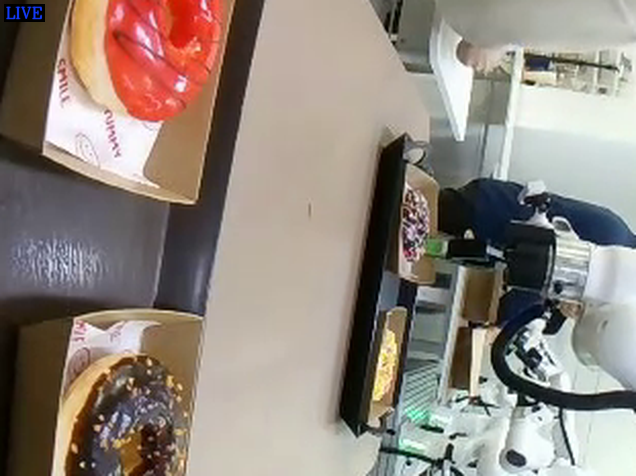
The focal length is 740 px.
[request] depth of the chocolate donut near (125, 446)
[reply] Depth: 33.7cm.
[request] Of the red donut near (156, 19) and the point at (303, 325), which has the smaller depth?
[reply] That's the red donut near (156, 19).
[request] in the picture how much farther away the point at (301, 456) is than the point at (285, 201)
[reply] Approximately 13.5cm.
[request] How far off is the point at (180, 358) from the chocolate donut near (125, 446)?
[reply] It comes to 6.7cm.
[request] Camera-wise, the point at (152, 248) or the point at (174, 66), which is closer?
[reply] The point at (174, 66) is the nearer one.
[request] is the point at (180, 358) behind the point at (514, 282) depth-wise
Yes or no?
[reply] No.
